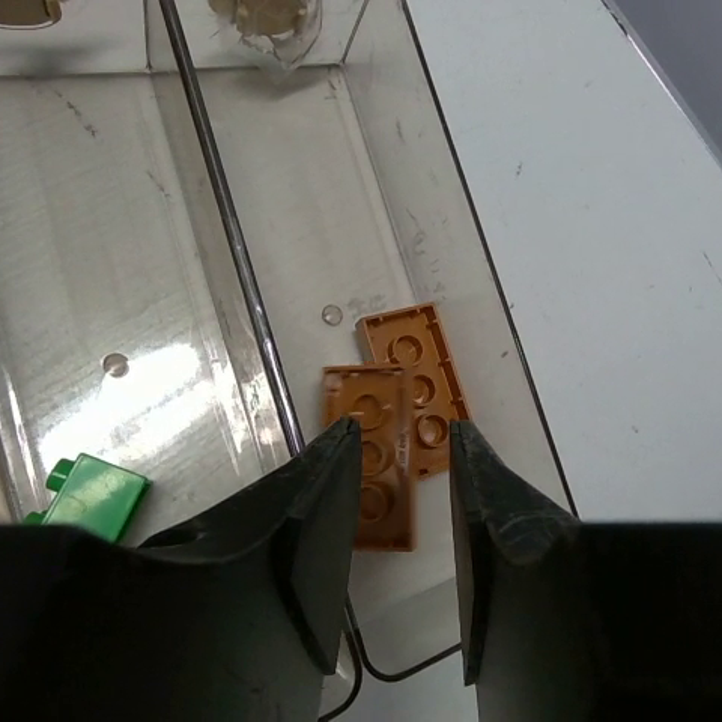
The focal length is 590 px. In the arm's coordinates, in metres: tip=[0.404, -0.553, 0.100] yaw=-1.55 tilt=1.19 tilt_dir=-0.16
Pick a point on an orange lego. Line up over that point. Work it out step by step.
Orange lego: at (370, 391)
Spot straight below the gripper: (325, 464)
Offset right in the picture ≈ 0.009 m
Offset up in the picture ≈ 0.024 m
Picture right, in the arm's axes = (cos(yaw), sin(yaw)) = (cos(-1.55), sin(-1.55)) = (0.021, -1.000)
Picture up, in the arm's axes = (-sin(yaw), cos(yaw)) = (1.000, 0.021)
Move = offset right × picture right + offset up × picture up = 0.009 × (0.021, -1.000) + 0.024 × (1.000, 0.021) = (0.024, -0.008) m
Goal = tip + move = (0.404, -0.553) + (0.024, -0.008) = (0.428, -0.561) m
Distance to move = √(0.024² + (-0.008)²) = 0.025 m
Lined up before the move (within 0.02 m)? 0.025 ≥ 0.02, so no
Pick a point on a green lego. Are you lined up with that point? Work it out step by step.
Green lego: at (97, 500)
Spot straight below the gripper: (325, 464)
Offset right in the picture ≈ -0.071 m
Offset up in the picture ≈ -0.017 m
Picture right, in the arm's axes = (cos(yaw), sin(yaw)) = (cos(-1.55), sin(-1.55)) = (0.021, -1.000)
Picture up, in the arm's axes = (-sin(yaw), cos(yaw)) = (1.000, 0.021)
Move = offset right × picture right + offset up × picture up = -0.071 × (0.021, -1.000) + (-0.017) × (1.000, 0.021) = (-0.018, 0.071) m
Goal = tip + move = (0.404, -0.553) + (-0.018, 0.071) = (0.386, -0.482) m
Distance to move = √((-0.018)² + 0.071²) = 0.073 m
Lined up (within 0.02 m)? 0.073 ≥ 0.02, so no
